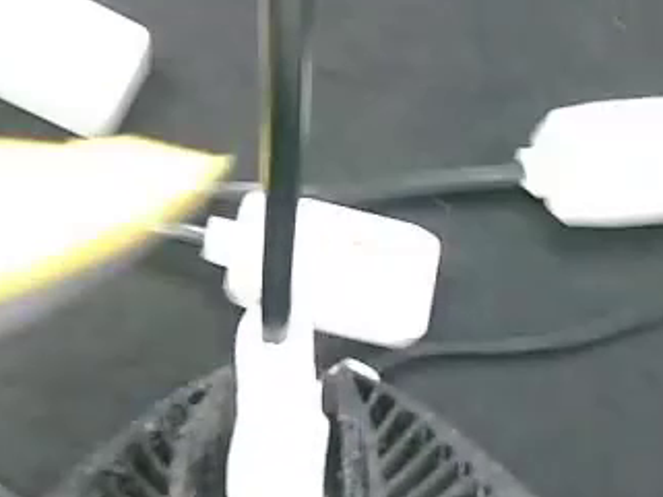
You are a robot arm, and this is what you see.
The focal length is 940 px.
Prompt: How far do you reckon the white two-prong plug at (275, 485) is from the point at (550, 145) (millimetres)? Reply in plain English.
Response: The distance separating the white two-prong plug at (275, 485) and the point at (550, 145) is roughly 182 mm.

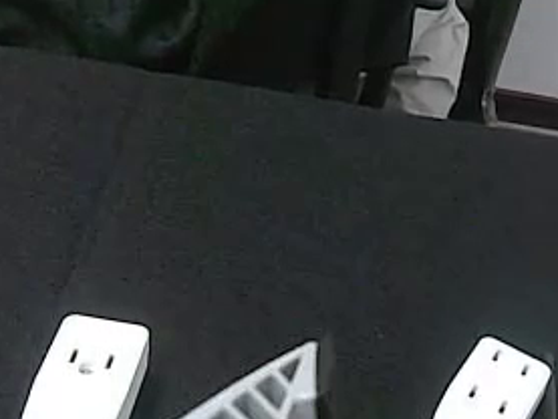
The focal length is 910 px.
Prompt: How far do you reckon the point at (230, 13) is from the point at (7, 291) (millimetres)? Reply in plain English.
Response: The distance separating the point at (230, 13) and the point at (7, 291) is roughly 327 mm.

